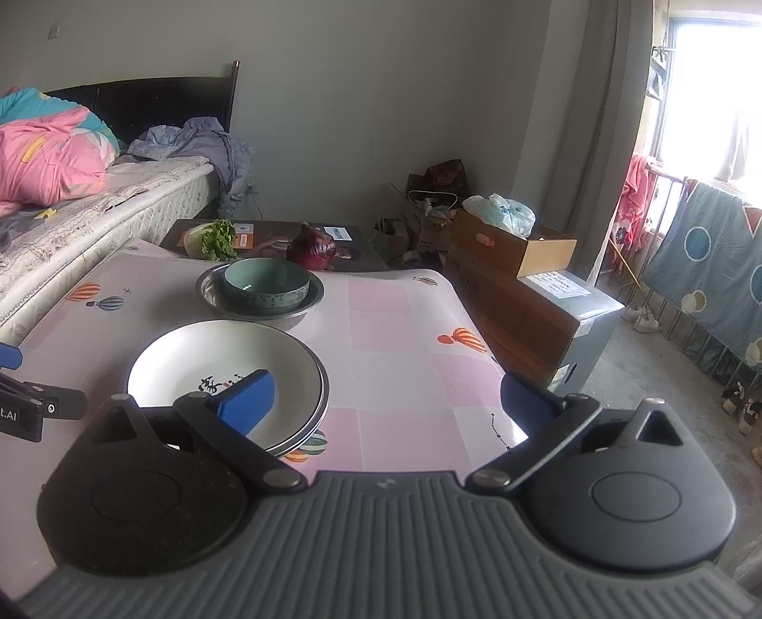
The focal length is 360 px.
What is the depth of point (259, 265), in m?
0.488
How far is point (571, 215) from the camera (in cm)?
144.1
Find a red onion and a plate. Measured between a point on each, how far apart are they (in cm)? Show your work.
Red onion: pixel (313, 248), depth ≈ 69.6 cm
Plate: pixel (210, 355), depth ≈ 34.6 cm
Difference across the image ≈ 16.0 cm
Depth difference = 69.6 − 34.6 = 35.0 cm
Straight-line distance = √(difference across the image² + depth difference²) = √(16.0² + 35.0²) = 38.5 cm
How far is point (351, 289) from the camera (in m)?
0.583
